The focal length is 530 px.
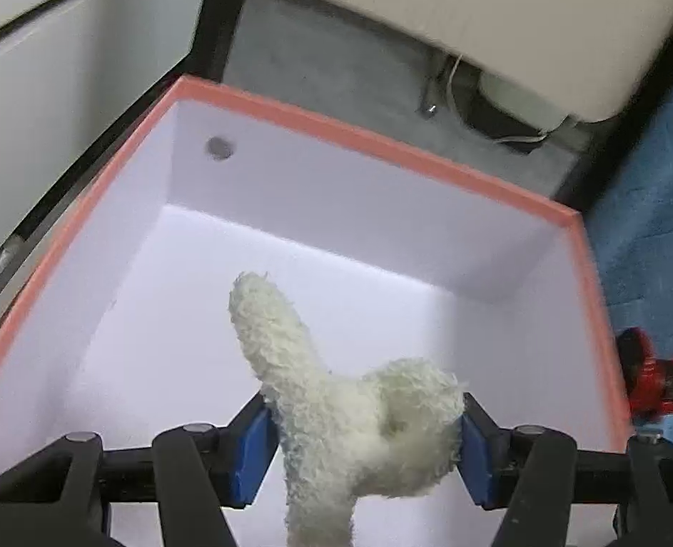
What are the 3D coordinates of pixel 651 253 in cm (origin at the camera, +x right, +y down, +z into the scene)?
(25.8, -1.8, 38.8)

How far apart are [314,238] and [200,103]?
5.38 inches

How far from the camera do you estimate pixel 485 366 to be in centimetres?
40.2

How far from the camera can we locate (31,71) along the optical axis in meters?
0.378

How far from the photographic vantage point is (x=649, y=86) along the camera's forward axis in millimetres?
311

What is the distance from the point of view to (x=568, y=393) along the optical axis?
0.311 meters

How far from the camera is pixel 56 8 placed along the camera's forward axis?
0.370 m

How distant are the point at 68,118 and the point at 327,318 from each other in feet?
1.114

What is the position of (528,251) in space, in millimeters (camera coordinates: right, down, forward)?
(148, -17, 396)

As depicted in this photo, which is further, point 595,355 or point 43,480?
point 595,355

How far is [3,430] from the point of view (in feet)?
0.653

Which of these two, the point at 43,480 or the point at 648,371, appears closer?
the point at 43,480

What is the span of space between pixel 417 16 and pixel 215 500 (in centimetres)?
35.1

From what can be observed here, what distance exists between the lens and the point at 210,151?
375 mm

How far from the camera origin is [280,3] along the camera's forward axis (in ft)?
5.493

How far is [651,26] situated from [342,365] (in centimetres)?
32.1

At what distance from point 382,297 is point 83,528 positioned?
361 mm

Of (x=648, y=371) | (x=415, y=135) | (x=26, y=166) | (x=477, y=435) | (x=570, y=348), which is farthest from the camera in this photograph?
(x=415, y=135)

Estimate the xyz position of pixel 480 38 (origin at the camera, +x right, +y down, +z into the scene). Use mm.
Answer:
(99, -164, 340)

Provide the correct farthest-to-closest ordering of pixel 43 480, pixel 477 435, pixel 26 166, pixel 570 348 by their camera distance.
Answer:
1. pixel 26 166
2. pixel 570 348
3. pixel 477 435
4. pixel 43 480

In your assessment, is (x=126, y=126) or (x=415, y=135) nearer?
(x=126, y=126)

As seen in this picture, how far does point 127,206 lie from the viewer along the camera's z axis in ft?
1.048

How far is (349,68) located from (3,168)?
1.280 m
